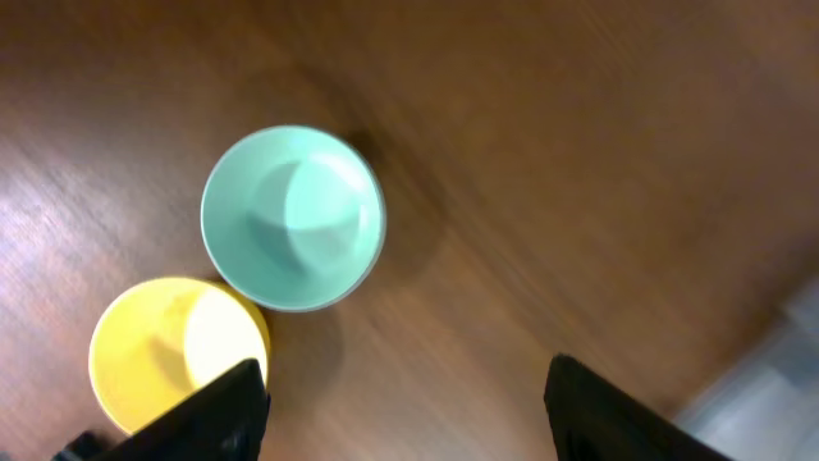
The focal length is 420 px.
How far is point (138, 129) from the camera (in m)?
0.318
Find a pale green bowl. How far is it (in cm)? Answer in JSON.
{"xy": [294, 218], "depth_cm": 32.1}
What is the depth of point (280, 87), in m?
0.318
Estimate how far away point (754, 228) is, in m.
0.333
